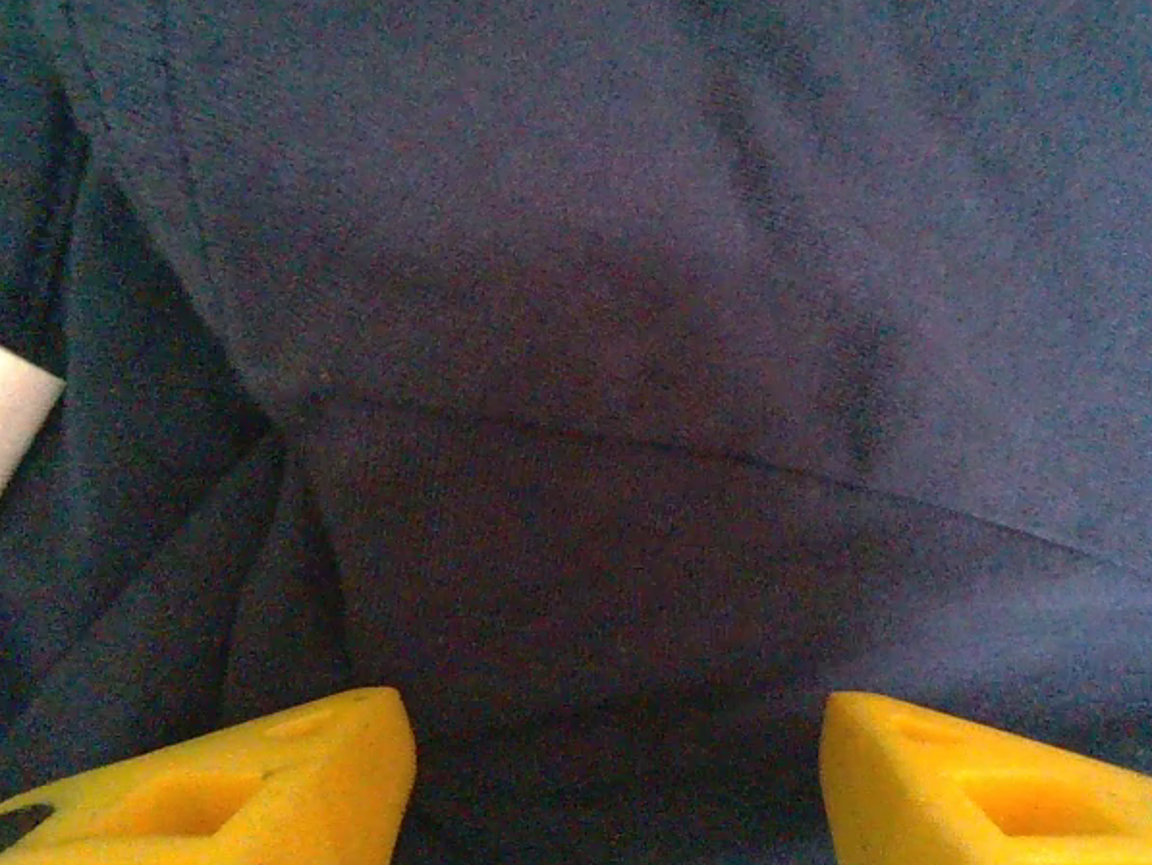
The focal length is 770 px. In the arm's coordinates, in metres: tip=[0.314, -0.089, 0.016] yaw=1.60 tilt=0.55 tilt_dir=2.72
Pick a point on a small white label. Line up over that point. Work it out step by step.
Small white label: at (20, 392)
Where the gripper would land: (599, 715)
Offset right in the picture ~ -0.068 m
Offset up in the picture ~ 0.040 m
Picture right, in the arm's axes = (cos(yaw), sin(yaw)) = (cos(1.60), sin(1.60)) = (-0.029, 1.000)
Picture up, in the arm's axes = (-sin(yaw), cos(yaw)) = (-1.000, -0.029)
Move = offset right * picture right + offset up * picture up = -0.068 * (-0.029, 1.000) + 0.040 * (-1.000, -0.029) = (-0.038, -0.069) m
Goal = tip + move = (0.314, -0.089) + (-0.038, -0.069) = (0.276, -0.158) m
Length of the move = sqrt((-0.038)**2 + (-0.069)**2) = 0.079 m
Already lined up (within 0.02 m)? 0.079 >= 0.02, so no
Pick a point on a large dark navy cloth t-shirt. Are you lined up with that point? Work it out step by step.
Large dark navy cloth t-shirt: at (622, 373)
Where the gripper would land: (599, 715)
Offset right in the picture ~ 0.001 m
Offset up in the picture ~ 0.043 m
Picture right, in the arm's axes = (cos(yaw), sin(yaw)) = (cos(1.60), sin(1.60)) = (-0.029, 1.000)
Picture up, in the arm's axes = (-sin(yaw), cos(yaw)) = (-1.000, -0.029)
Move = offset right * picture right + offset up * picture up = 0.001 * (-0.029, 1.000) + 0.043 * (-1.000, -0.029) = (-0.043, 0.000) m
Goal = tip + move = (0.314, -0.089) + (-0.043, 0.000) = (0.271, -0.089) m
Length of the move = sqrt((-0.043)**2 + 0.000**2) = 0.043 m
Lined up (within 0.02 m)? 0.043 >= 0.02, so no
